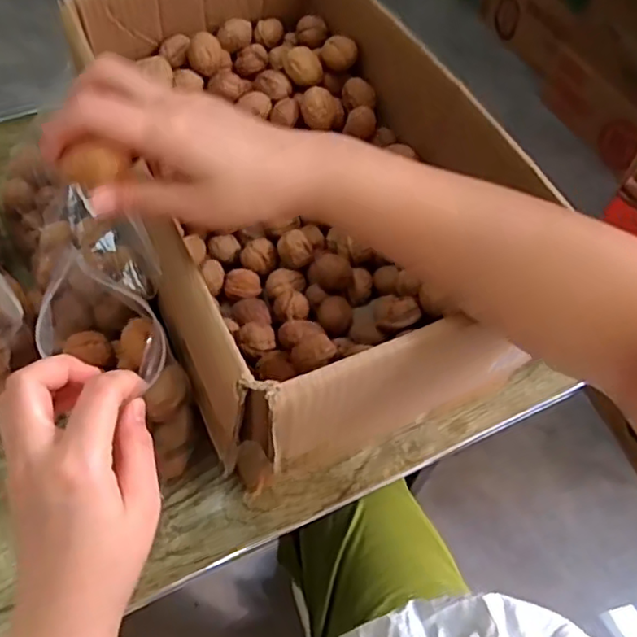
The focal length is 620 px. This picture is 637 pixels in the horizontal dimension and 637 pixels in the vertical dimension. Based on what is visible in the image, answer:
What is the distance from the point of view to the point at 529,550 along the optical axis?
3.995ft

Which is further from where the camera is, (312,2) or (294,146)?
(312,2)

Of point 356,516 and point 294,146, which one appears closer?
point 294,146

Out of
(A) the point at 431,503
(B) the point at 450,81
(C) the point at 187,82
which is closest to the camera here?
(B) the point at 450,81

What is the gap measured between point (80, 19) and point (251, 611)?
0.975m

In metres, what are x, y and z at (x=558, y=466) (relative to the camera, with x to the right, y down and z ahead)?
(0.461, 0.284, 1.235)

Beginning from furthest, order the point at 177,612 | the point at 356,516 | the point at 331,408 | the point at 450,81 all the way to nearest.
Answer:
the point at 177,612
the point at 356,516
the point at 450,81
the point at 331,408

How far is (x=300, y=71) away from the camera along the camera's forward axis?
56.9 cm

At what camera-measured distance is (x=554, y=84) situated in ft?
6.370

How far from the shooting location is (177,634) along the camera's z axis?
3.491ft

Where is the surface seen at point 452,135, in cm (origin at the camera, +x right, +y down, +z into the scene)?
(11.0, -15.0, 51.1)

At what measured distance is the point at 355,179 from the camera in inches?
12.43

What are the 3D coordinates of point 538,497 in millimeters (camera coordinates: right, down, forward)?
(424, 344, 1236)

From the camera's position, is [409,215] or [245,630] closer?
[409,215]

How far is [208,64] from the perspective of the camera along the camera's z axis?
0.556 m

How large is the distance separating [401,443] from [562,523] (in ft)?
2.832

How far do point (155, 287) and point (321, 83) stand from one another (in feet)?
0.884

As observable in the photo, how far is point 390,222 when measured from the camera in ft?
1.055

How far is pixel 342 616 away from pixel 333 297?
328 millimetres

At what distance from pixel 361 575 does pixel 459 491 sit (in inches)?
24.75

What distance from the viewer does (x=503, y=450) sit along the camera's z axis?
4.072ft

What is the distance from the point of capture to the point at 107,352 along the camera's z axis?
1.444 ft

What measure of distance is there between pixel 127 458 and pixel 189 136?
0.170 meters
